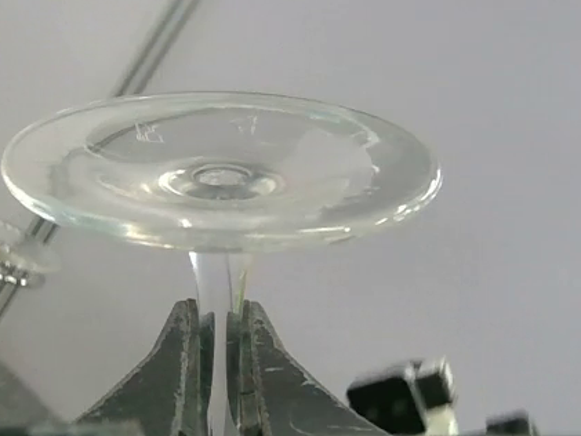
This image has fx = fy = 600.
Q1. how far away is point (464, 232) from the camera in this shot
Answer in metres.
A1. Point (464, 232) sits about 0.736 metres away.

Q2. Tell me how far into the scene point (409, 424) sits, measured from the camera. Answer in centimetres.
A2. Depth: 36.2 centimetres.

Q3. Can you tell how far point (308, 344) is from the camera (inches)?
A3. It's roughly 30.3 inches from the lens.

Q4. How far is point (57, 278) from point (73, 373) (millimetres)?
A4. Somewhere around 148 millimetres.

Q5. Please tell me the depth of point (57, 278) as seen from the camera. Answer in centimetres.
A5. Depth: 88.8 centimetres.

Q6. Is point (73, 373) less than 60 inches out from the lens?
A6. yep

